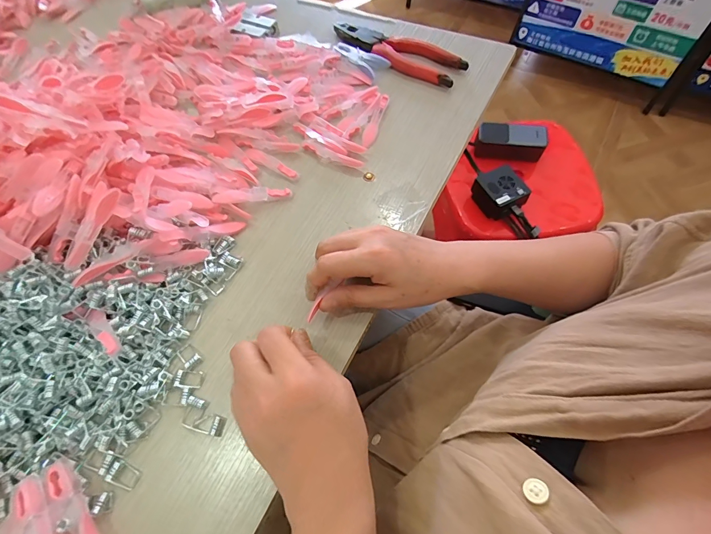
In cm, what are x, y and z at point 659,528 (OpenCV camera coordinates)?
(13.1, 11.2, 15.3)

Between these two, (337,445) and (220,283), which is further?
(220,283)

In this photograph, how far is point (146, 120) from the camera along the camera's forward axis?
0.399 meters

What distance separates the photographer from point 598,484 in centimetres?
18.9

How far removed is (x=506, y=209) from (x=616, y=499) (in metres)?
0.517

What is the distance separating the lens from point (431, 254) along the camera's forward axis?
0.936 feet

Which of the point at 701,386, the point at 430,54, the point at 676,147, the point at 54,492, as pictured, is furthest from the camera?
the point at 676,147

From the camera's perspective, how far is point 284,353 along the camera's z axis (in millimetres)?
227

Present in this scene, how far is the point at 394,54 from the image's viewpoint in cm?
44.0

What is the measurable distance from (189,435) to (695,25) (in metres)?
1.802

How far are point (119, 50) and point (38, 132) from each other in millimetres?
275

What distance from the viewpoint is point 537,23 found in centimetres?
137.3

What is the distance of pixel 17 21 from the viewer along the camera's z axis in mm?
556

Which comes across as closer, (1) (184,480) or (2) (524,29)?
(1) (184,480)

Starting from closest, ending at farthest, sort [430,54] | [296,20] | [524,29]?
1. [430,54]
2. [296,20]
3. [524,29]

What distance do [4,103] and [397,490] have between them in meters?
0.460

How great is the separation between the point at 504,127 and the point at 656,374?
2.002ft

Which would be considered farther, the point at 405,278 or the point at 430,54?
the point at 430,54

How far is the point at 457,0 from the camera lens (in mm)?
1658

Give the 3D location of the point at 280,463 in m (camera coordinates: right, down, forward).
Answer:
(-0.046, 0.120, 0.216)

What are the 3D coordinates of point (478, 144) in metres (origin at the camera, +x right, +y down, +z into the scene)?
(0.243, -0.243, 0.702)

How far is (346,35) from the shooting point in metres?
0.476

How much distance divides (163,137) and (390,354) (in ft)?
1.136
